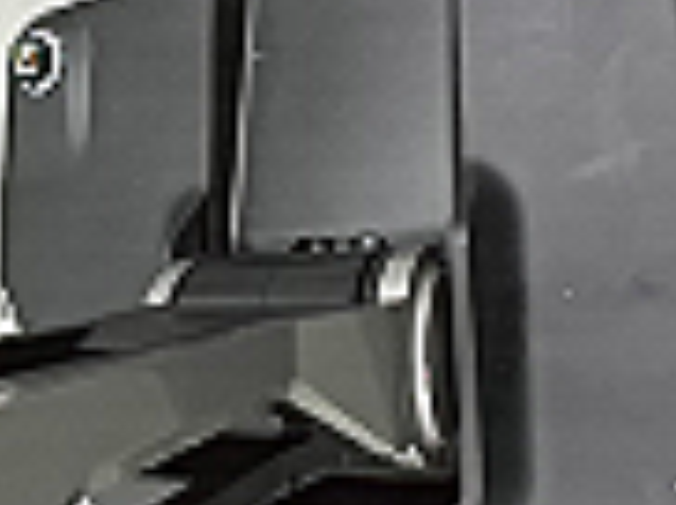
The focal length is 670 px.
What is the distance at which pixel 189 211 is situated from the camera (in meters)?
0.505

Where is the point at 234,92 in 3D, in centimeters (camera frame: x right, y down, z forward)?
(-8.2, -12.7, 53.1)

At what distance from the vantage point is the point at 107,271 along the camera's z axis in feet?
1.768

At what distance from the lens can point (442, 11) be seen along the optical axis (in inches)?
18.70

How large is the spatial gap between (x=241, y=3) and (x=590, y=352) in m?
0.380

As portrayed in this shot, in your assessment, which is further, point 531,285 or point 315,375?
point 531,285

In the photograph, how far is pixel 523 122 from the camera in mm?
400

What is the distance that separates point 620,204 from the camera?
14.75 inches

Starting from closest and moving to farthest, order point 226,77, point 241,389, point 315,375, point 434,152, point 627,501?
point 241,389, point 315,375, point 627,501, point 434,152, point 226,77

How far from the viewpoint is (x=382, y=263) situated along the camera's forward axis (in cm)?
35.6

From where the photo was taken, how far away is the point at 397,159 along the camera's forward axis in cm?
46.8

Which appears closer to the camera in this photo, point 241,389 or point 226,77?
point 241,389

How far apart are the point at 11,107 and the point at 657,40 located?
517 millimetres

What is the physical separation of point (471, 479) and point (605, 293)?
12.6cm

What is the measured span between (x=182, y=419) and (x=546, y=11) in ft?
1.080

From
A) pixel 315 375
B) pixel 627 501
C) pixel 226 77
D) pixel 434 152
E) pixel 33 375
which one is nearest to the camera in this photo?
pixel 33 375

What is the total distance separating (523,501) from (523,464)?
0.066ft

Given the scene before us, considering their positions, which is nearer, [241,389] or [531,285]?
[241,389]

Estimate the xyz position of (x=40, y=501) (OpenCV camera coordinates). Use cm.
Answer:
(-7.1, 6.0, 16.2)

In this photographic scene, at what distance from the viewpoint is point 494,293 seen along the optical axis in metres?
0.392

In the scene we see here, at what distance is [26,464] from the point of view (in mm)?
160

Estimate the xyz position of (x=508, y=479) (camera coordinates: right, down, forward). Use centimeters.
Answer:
(9.6, 12.8, 37.8)

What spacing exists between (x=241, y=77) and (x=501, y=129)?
0.230 m
